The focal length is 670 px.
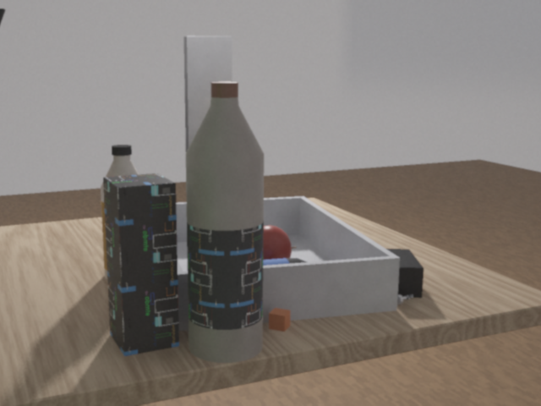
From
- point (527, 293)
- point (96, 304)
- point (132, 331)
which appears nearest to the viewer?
point (132, 331)

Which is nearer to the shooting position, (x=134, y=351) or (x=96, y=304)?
(x=134, y=351)

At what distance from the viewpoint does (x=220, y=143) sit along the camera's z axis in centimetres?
71.5

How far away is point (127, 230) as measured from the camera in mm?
742

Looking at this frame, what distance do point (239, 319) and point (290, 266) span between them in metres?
0.138

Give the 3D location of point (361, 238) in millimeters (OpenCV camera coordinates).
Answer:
(135, 52, 1006)

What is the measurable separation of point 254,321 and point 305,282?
0.133 metres

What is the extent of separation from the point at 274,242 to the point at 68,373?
39.5cm

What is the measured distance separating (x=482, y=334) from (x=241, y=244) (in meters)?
0.386

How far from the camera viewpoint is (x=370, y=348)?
2.756ft

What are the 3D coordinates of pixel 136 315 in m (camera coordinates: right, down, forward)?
(-0.154, 0.130, 0.768)

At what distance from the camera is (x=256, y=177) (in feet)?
2.407

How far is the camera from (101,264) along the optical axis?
1103 mm

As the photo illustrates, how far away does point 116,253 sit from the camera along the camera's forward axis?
76.1 centimetres

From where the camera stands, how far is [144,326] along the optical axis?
0.775 metres

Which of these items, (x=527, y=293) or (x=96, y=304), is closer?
(x=96, y=304)

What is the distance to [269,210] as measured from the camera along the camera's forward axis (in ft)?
4.138

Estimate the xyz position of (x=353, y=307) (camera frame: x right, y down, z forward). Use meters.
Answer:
(0.111, 0.140, 0.907)

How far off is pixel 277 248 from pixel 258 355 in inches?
10.58

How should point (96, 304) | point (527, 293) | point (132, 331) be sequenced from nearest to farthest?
point (132, 331) < point (96, 304) < point (527, 293)

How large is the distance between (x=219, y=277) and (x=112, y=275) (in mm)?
141

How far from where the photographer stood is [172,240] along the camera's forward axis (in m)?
0.769
